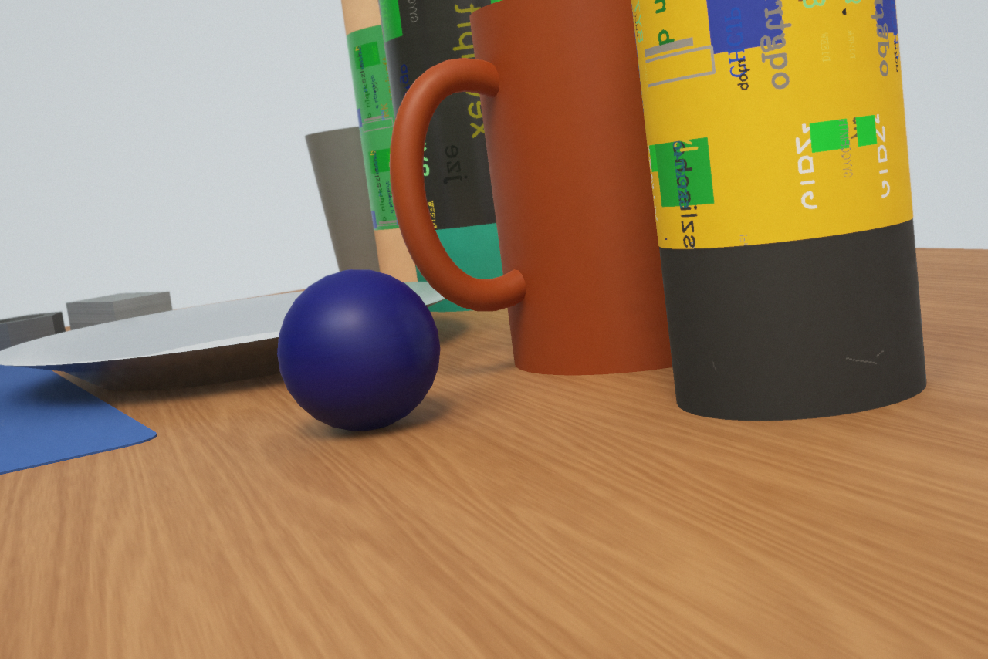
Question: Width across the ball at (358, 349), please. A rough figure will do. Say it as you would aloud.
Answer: forty-one millimetres

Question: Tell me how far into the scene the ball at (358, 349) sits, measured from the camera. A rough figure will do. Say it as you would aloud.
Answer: two hundred eighty-seven millimetres

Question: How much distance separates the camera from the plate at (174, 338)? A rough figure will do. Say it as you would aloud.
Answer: five hundred twenty-six millimetres

